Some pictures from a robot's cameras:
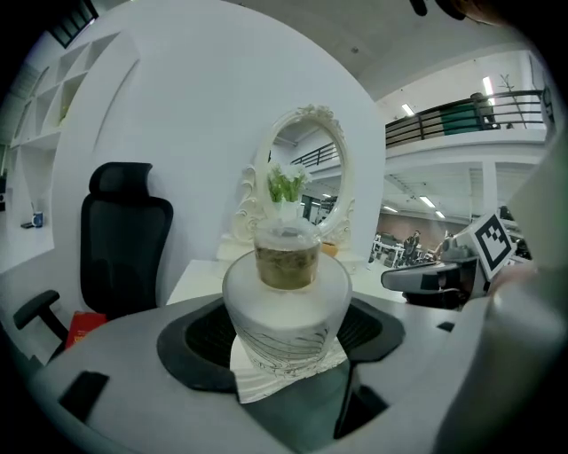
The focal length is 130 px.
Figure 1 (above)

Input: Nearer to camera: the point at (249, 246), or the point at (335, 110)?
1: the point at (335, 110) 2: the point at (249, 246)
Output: 2: the point at (249, 246)
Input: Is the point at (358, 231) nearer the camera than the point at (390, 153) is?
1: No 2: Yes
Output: 2: Yes
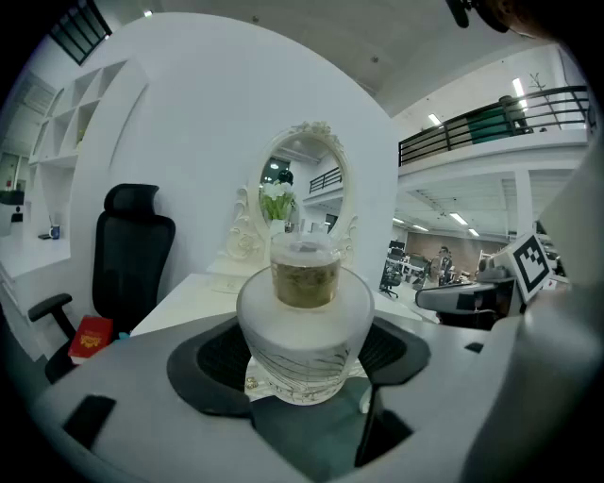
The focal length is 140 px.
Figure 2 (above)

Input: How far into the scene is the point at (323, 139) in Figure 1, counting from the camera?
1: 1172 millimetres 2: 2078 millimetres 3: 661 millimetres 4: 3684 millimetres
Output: 3: 661 millimetres
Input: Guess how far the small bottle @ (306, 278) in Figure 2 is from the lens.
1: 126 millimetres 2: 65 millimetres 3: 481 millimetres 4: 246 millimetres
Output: 2: 65 millimetres
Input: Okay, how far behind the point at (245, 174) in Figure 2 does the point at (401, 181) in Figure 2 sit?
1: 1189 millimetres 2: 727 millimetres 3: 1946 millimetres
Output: 3: 1946 millimetres
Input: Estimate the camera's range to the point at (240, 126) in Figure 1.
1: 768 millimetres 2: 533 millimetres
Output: 2: 533 millimetres
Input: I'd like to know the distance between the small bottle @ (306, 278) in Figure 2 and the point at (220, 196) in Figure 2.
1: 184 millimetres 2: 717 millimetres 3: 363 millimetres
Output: 2: 717 millimetres
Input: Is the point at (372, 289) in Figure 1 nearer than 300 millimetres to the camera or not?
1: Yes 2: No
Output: 2: No
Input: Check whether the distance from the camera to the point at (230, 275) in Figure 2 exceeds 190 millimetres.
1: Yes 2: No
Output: 1: Yes
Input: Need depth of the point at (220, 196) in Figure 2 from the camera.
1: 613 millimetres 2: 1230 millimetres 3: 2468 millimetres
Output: 1: 613 millimetres
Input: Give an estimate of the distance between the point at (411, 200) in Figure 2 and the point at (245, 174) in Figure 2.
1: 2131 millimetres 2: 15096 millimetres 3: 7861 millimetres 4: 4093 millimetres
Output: 4: 4093 millimetres
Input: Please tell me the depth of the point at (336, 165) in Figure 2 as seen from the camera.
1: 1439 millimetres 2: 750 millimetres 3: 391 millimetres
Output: 2: 750 millimetres
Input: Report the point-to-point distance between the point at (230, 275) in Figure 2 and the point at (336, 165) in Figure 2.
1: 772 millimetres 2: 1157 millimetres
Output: 1: 772 millimetres
